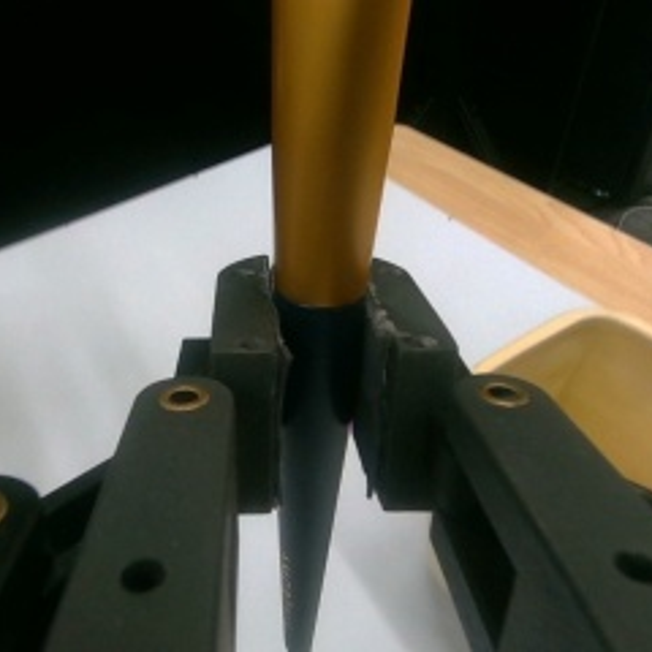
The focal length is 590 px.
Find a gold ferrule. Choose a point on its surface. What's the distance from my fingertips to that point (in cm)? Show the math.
Where the fingertips would meet: at (311, 371), depth ≈ 11.2 cm
Gold ferrule: at (340, 36), depth ≈ 6.9 cm
Forward = object depth − fingertip depth = 6.9 − 11.2 = -4.3 cm
Right of the fingertips ≈ 0.0 cm
Down from the fingertips ≈ -4.3 cm
Total distance = √(forward² + right² + down²) = √((-4.3)² + 0.0² + (-4.3)²) = 6.1 cm
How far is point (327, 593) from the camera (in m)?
0.257
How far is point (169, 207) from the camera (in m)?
0.510
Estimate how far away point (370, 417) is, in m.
0.090
